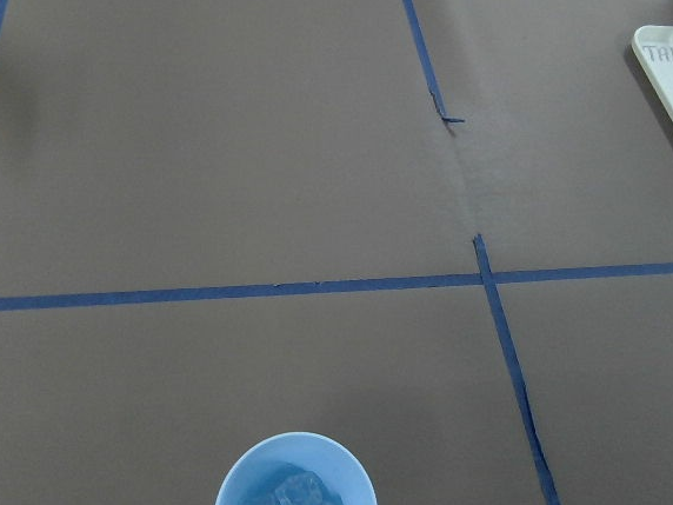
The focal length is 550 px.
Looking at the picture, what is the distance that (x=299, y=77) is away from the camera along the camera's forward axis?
0.517 m

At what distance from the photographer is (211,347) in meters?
0.376

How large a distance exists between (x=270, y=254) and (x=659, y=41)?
510 millimetres

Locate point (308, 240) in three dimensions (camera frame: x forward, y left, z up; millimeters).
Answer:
(428, 22, 9)

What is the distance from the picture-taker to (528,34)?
0.593 m

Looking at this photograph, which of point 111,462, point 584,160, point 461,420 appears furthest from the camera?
point 584,160

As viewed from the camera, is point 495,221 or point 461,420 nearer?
point 461,420

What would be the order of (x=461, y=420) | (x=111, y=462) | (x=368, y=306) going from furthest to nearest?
(x=368, y=306) → (x=461, y=420) → (x=111, y=462)

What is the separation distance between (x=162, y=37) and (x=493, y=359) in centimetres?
41.4

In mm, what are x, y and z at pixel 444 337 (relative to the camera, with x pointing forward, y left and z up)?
(401, -79, -62)

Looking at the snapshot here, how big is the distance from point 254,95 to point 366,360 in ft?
0.864

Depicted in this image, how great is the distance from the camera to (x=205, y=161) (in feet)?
1.489

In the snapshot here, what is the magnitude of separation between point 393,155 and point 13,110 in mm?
320

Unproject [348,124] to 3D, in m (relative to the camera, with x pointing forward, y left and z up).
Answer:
(0.495, -0.011, 0.115)

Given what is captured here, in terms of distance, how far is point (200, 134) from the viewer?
0.468m

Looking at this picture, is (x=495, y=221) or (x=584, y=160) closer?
(x=495, y=221)

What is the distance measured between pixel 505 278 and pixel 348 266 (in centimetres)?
12.6

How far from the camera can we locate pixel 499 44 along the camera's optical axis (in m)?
0.579

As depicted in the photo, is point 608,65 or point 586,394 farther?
point 608,65

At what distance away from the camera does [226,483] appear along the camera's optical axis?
0.837 feet

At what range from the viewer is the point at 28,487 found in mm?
319

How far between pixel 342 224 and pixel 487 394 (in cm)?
16.9

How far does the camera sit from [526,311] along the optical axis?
42.0cm
